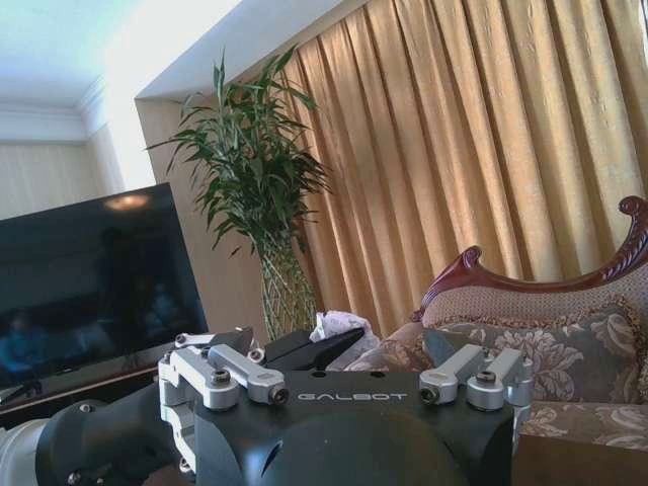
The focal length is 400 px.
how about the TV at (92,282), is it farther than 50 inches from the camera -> yes
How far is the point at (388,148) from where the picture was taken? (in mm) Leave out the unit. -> 2370
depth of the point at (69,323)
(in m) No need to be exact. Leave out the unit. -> 2.20
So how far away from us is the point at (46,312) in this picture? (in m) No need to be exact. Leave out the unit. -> 2.17
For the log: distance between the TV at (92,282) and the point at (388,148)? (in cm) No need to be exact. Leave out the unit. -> 188
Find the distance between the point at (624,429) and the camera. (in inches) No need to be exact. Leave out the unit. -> 40
